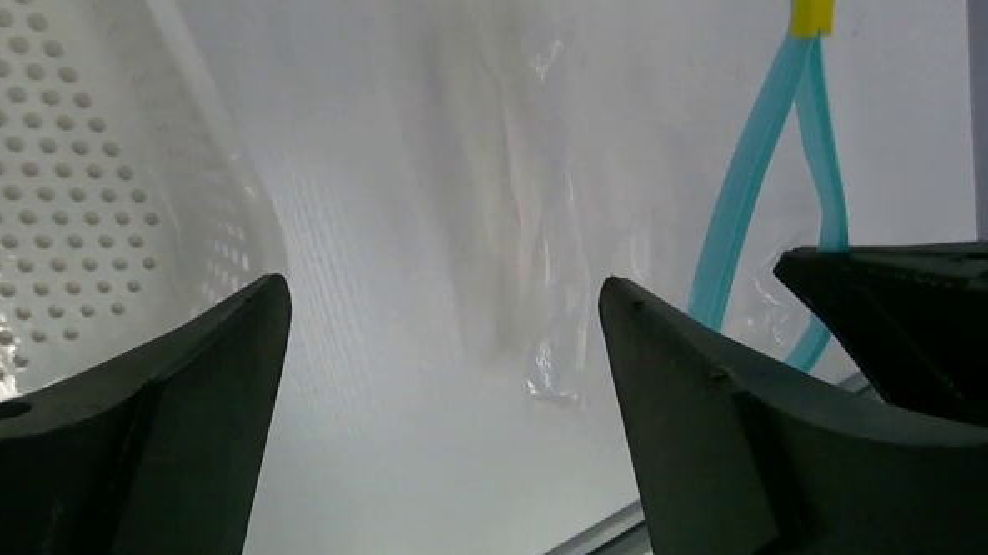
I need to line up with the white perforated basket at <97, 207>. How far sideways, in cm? About 16.0 cm left.
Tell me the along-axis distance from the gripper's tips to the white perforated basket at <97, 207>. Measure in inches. 4.1 in.
